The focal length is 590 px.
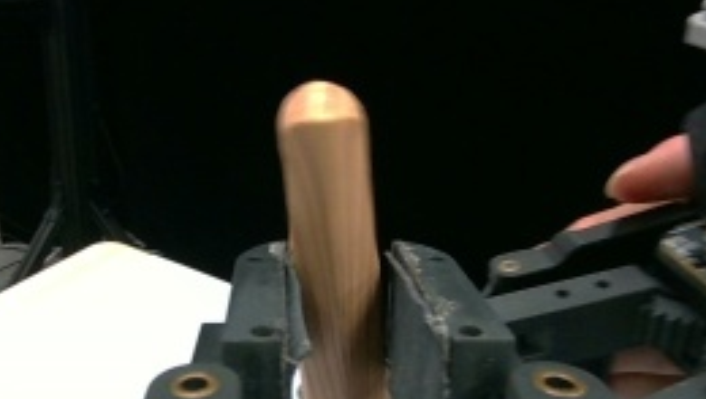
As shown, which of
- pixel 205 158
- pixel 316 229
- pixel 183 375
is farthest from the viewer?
pixel 205 158

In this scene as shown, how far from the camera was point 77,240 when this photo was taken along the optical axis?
1424mm

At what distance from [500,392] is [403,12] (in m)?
1.086

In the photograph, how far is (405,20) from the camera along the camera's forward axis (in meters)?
1.102

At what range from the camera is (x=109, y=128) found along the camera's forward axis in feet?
4.619

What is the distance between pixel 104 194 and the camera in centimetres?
146.4

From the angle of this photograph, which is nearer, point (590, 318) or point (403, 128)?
point (590, 318)

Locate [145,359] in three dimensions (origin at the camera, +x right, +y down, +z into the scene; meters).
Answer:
(-0.170, 0.131, 0.459)

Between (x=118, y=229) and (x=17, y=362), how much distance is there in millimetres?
1082

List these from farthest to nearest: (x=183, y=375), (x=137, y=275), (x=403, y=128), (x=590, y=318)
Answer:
(x=403, y=128)
(x=137, y=275)
(x=590, y=318)
(x=183, y=375)

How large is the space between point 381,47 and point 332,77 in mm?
113

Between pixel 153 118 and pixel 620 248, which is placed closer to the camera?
pixel 620 248

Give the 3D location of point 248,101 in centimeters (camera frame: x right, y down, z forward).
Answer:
(-22.5, -20.6, 125.9)

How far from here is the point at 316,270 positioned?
98 mm

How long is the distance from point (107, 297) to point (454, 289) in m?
0.510

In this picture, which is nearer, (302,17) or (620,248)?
(620,248)

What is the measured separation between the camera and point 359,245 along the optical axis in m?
0.098

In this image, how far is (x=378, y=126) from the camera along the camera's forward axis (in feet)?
3.858

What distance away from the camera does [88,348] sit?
460 mm

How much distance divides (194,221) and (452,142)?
0.646 meters

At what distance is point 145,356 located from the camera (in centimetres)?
46.3

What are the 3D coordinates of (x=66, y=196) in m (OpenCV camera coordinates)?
(-0.700, -0.008, 1.381)

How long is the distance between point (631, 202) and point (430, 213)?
3.346 feet
